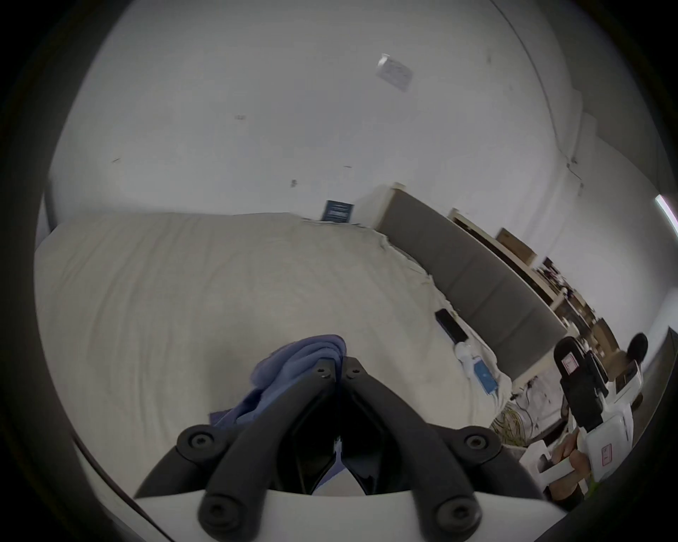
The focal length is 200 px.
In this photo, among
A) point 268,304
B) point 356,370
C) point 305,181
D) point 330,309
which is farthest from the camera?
point 305,181

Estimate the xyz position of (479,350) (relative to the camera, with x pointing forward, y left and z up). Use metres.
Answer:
(0.605, -0.535, -0.302)

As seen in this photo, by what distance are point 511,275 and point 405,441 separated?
2.627 feet

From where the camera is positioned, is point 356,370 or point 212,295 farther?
point 212,295

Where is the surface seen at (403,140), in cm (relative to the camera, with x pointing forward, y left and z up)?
(101.4, -38.7, 79.8)

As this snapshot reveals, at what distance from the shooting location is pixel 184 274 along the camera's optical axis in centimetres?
47.9

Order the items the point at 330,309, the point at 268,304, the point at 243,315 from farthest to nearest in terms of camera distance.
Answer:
1. the point at 330,309
2. the point at 268,304
3. the point at 243,315

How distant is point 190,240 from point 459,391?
1.046 meters

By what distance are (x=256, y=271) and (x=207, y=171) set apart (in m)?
0.606

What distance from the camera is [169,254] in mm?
512

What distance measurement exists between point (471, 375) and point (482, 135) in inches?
70.67

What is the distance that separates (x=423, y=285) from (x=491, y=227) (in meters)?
2.162

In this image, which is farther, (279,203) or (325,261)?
(279,203)

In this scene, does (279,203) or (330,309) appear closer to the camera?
(330,309)

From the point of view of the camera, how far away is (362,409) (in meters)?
0.068

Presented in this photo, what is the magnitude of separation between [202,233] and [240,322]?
1.521 ft

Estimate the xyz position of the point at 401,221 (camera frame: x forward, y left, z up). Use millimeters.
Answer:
(1071, -349, 283)

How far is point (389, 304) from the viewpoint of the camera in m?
0.685

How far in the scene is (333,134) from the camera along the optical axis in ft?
2.857

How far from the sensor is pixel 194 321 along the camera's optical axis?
38.8 cm

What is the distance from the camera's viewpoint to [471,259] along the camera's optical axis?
706mm

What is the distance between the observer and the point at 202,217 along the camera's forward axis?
0.765 m

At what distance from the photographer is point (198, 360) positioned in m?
0.326
